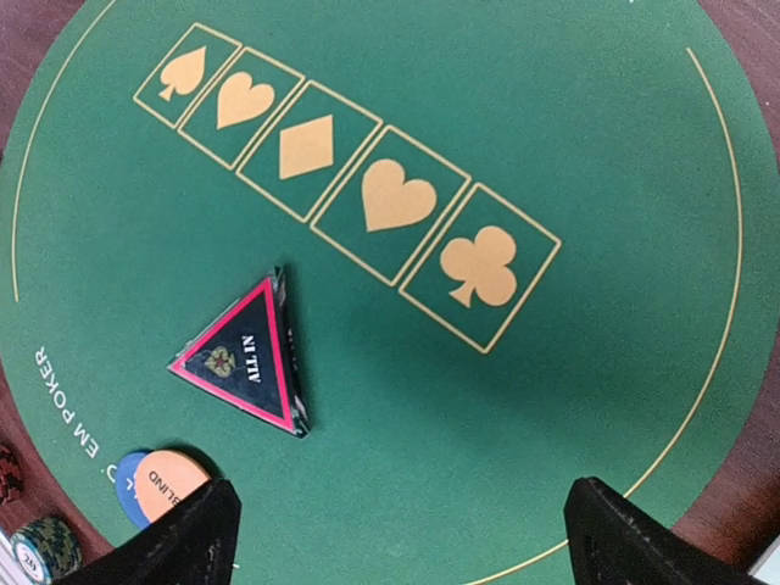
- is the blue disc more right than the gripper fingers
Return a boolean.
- False
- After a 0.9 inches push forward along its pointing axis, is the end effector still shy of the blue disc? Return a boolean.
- True
